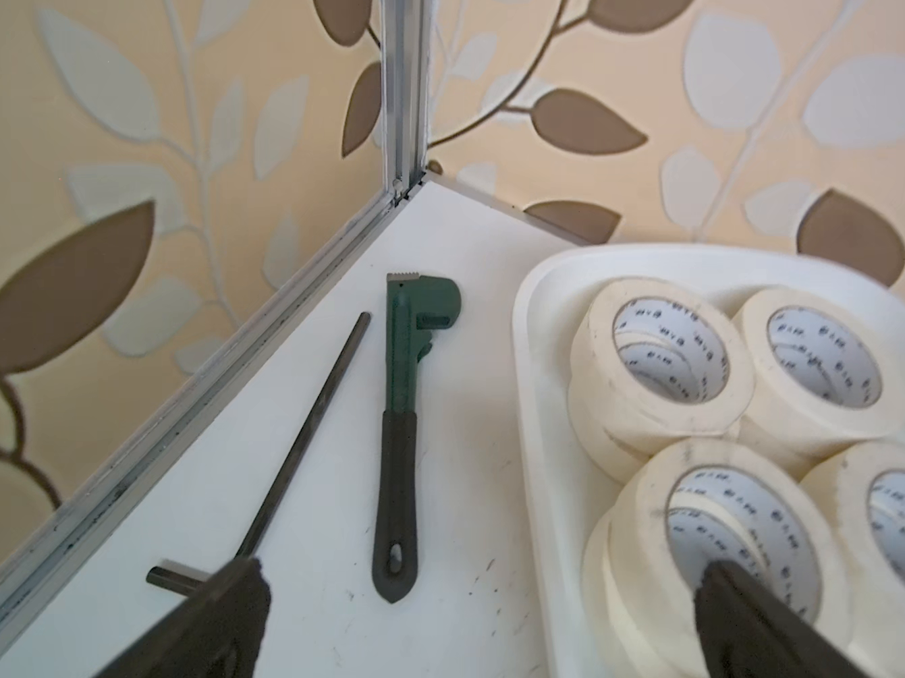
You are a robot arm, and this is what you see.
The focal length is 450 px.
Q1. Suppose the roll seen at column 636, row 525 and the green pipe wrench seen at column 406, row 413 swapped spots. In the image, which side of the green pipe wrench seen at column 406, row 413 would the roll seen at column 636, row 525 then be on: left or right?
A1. left

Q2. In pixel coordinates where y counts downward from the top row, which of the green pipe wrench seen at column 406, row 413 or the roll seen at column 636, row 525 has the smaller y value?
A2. the green pipe wrench

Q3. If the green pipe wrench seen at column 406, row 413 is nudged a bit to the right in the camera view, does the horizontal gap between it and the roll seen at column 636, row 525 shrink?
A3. yes

